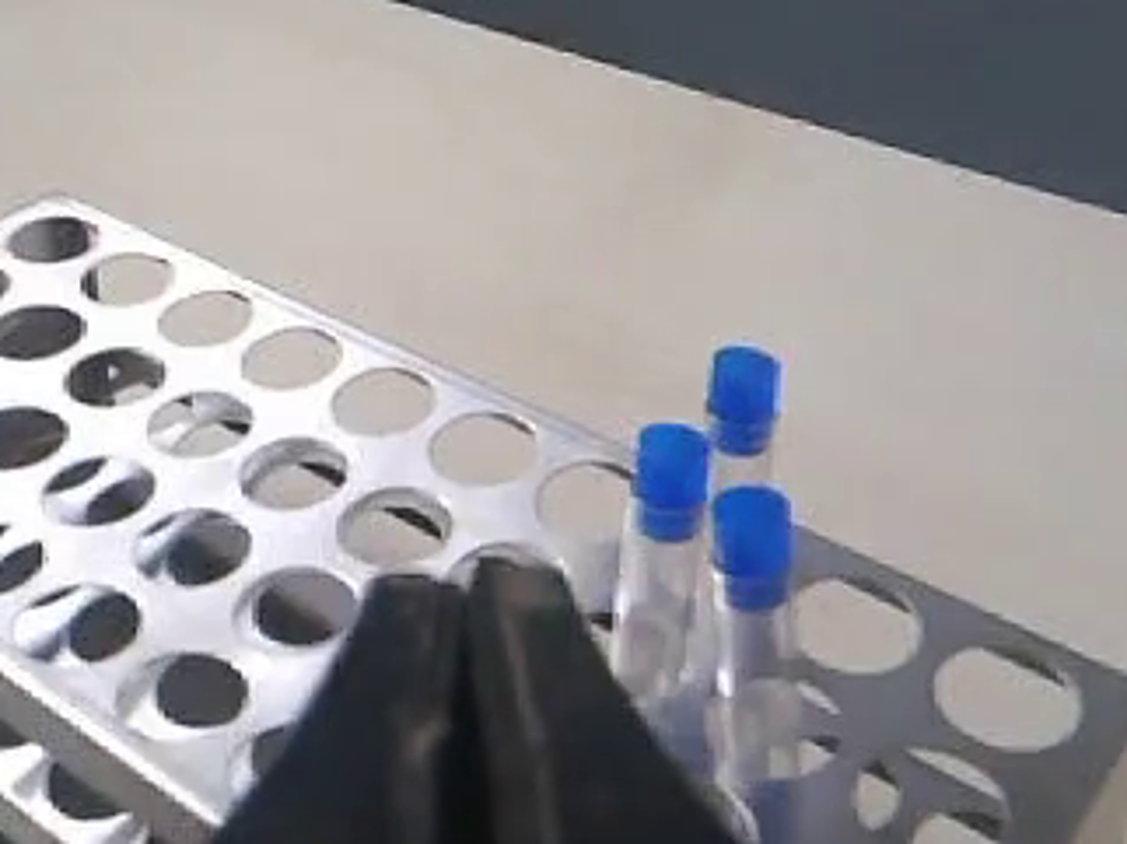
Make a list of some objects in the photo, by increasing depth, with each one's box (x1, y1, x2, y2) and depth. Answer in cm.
1. blue capped test tube: [609, 424, 710, 732]; 27.2 cm
2. blue capped test tube: [707, 343, 784, 490]; 28.2 cm

